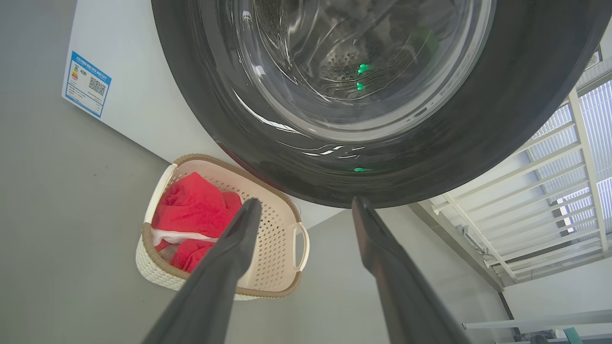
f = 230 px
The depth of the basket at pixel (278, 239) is 57.3 cm.
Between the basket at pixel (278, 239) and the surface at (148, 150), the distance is 34.3 cm.
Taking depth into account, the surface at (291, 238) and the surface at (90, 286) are 36.3 cm apart.
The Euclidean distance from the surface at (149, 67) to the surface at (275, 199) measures 33.9 cm.
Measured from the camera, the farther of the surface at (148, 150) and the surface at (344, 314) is the surface at (344, 314).
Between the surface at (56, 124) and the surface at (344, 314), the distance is 83.0 cm.
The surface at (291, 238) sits 55.0 cm from the camera.
